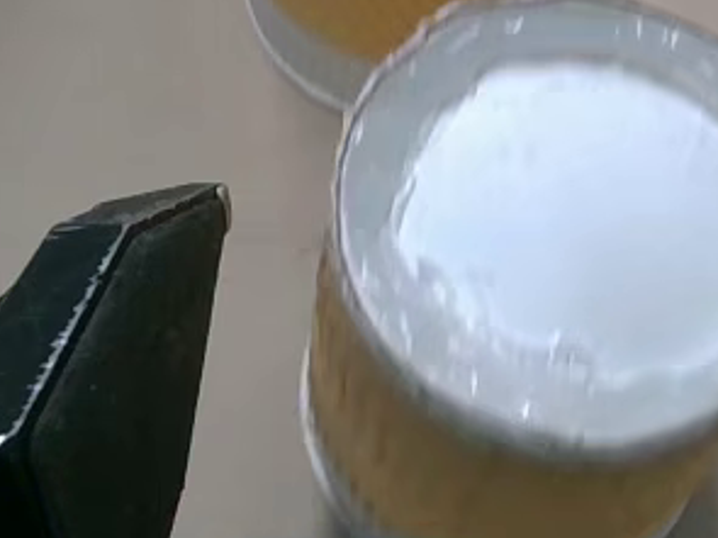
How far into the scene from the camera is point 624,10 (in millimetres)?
111

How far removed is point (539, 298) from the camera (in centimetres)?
9.2

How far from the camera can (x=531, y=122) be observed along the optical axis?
0.333 ft

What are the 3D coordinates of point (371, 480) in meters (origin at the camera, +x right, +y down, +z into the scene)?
(0.002, 0.025, 0.117)

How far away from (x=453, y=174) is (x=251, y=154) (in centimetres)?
11.5

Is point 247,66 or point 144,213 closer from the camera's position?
point 144,213

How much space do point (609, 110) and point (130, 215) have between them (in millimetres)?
52

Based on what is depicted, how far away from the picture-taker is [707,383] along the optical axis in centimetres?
9.2

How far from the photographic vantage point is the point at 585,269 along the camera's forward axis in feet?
0.31

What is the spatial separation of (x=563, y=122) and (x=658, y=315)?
0.02 meters

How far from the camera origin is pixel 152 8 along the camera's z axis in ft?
0.72

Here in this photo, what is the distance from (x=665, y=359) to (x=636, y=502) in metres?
0.02

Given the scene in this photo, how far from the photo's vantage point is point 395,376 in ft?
0.29

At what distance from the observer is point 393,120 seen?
9.7 centimetres

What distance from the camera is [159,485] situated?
84 millimetres

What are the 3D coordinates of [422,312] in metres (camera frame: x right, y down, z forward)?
(0.006, 0.004, 0.089)

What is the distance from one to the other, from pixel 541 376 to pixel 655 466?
1.6 cm

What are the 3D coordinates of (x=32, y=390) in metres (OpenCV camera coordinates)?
(-0.020, 0.008, 0.064)

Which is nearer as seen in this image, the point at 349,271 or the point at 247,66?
the point at 349,271

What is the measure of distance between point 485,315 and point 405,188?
15 millimetres
